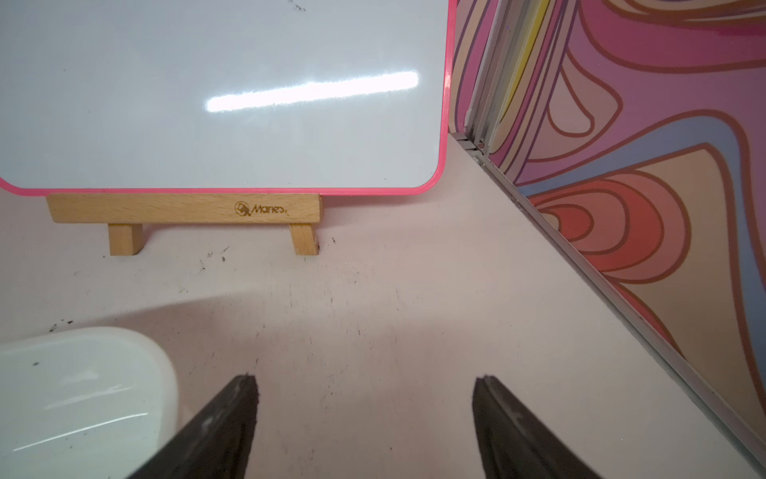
L/R of the little wooden easel @ (184, 210) w.r.t. gripper = Left
tool tip to the little wooden easel @ (184, 210) along axis = 118 millimetres
Wrist camera up/down from the gripper's centerline toward the little wooden easel @ (184, 210) = Up
